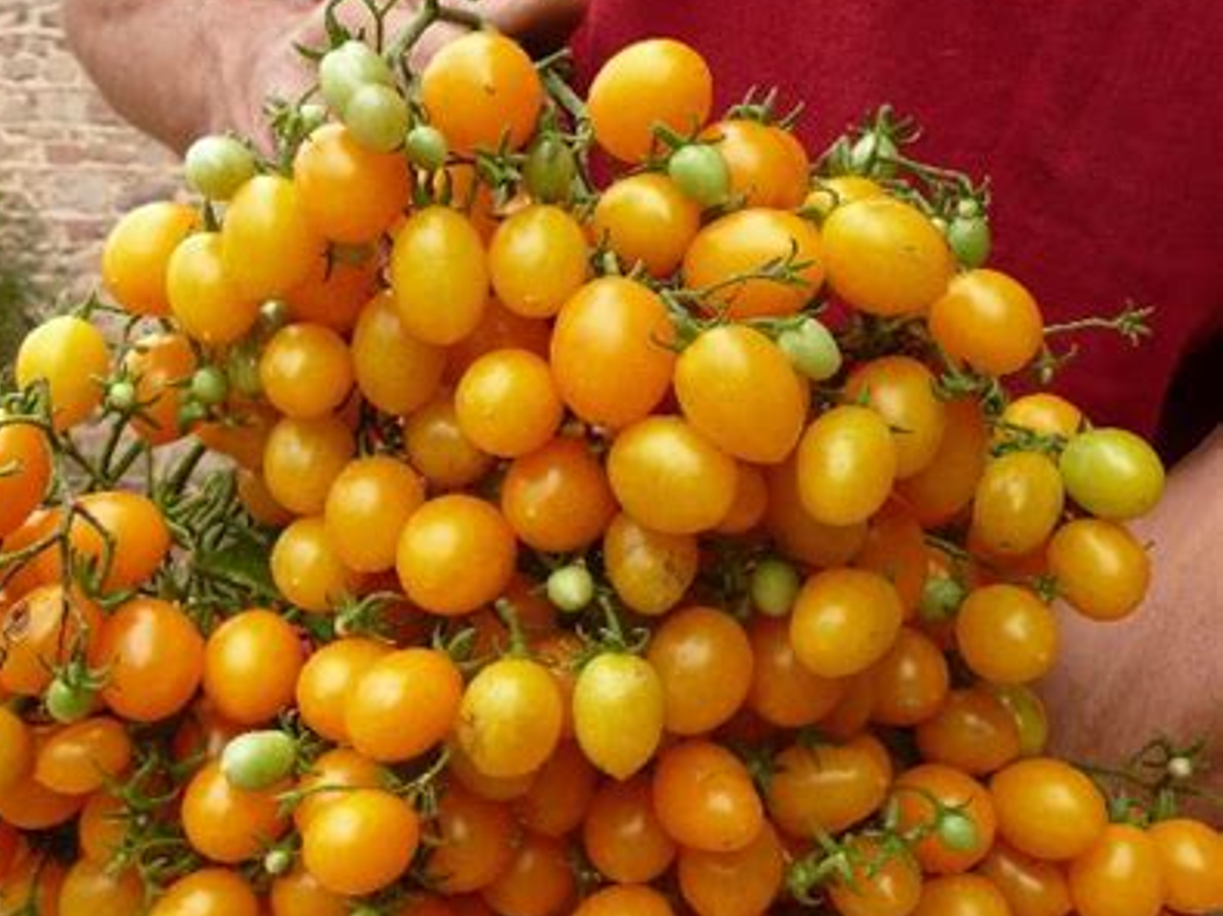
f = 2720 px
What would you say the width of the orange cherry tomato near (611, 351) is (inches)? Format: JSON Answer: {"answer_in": 1.0}
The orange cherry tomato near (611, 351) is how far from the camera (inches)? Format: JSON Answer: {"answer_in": 23.8}
